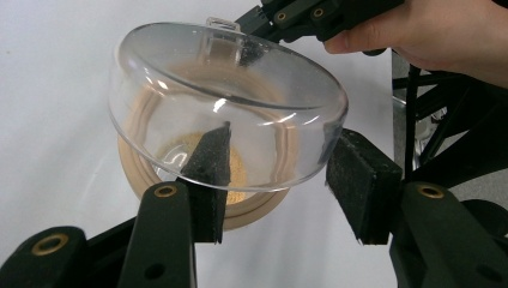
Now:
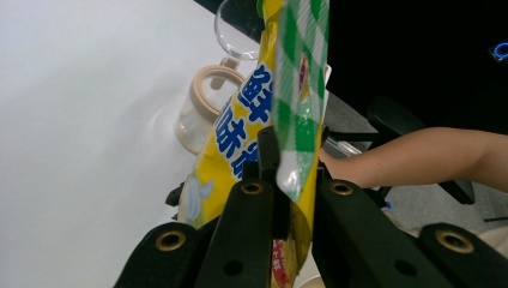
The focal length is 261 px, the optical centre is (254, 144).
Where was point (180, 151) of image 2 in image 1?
hidden
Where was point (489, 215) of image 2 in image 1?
out of view
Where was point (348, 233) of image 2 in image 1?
on the gripper
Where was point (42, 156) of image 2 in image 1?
out of view
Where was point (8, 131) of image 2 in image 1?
out of view
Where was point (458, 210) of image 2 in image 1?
out of view
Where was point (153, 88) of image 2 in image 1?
[88, 117]
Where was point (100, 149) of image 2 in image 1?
out of view
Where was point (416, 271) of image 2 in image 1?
on the gripper
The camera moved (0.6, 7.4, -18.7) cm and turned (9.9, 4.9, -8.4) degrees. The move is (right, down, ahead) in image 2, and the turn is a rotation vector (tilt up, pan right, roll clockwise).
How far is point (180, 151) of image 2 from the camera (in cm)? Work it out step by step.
Match in image 1: hidden, so can't triangulate
Depth by eye ≈ 34.3 cm
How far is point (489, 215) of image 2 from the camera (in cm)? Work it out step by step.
Match in image 1: out of view, so can't triangulate
Depth by eye ≈ 197.3 cm
